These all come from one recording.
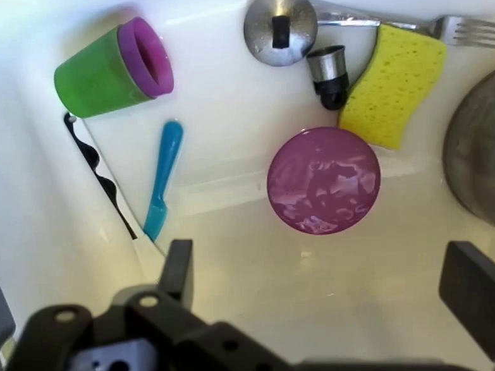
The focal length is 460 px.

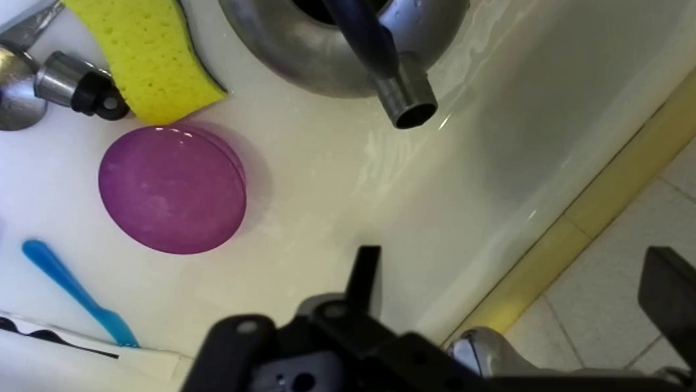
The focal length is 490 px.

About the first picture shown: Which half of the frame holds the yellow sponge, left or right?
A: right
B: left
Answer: A
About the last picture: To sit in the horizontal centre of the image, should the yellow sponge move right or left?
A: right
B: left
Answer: A
